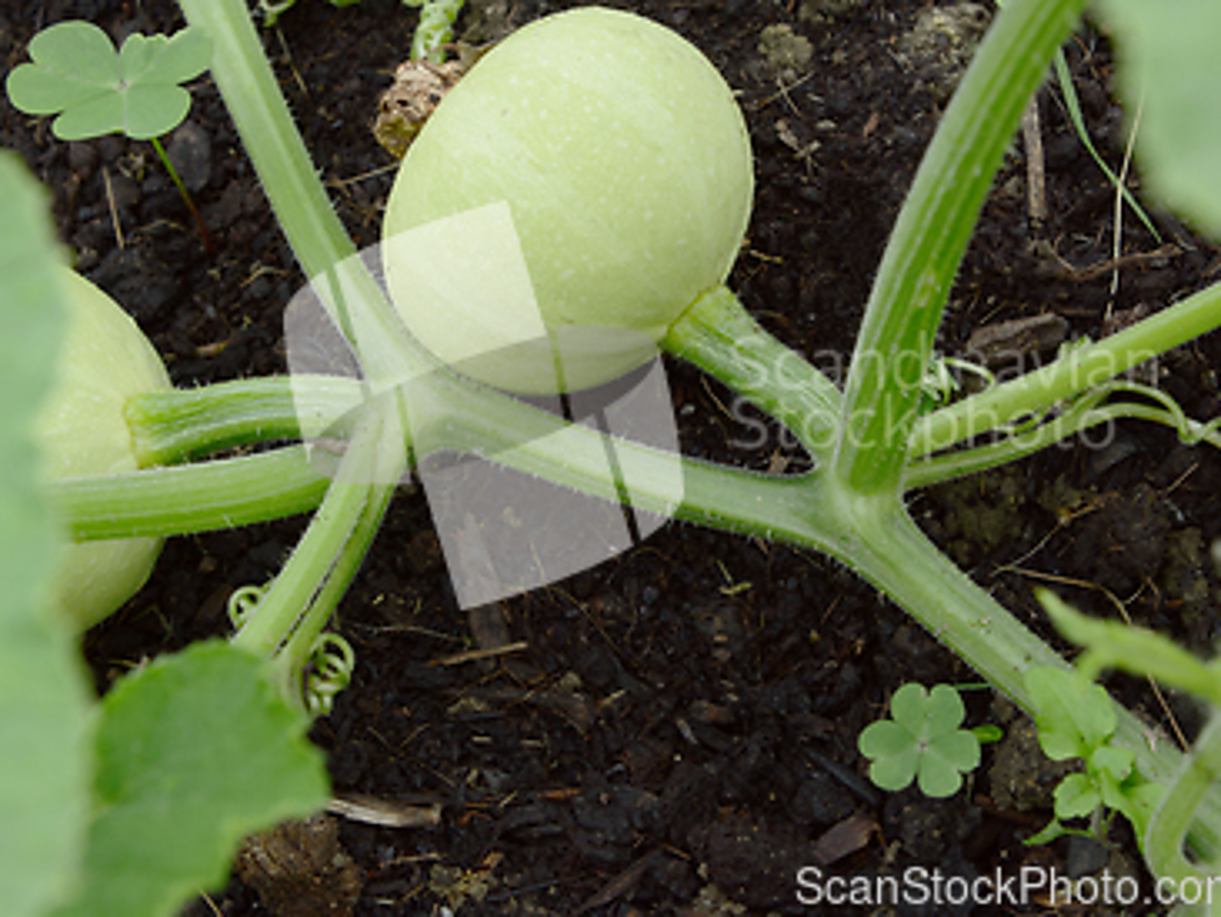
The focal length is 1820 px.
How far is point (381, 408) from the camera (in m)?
0.354
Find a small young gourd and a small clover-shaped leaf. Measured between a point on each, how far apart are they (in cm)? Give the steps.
Small young gourd: at (568, 201), depth: about 34.6 cm
Small clover-shaped leaf: at (108, 81), depth: about 38.8 cm
Gap in the image plane: about 10.5 cm
Depth gap = 38.8 - 34.6 = 4.2 cm
Distance = sqrt(gap in the image plane^2 + depth gap^2) = sqrt(10.5^2 + 4.2^2) = 11.3 cm
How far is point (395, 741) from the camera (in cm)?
38.9
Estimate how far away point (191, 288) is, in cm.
43.0
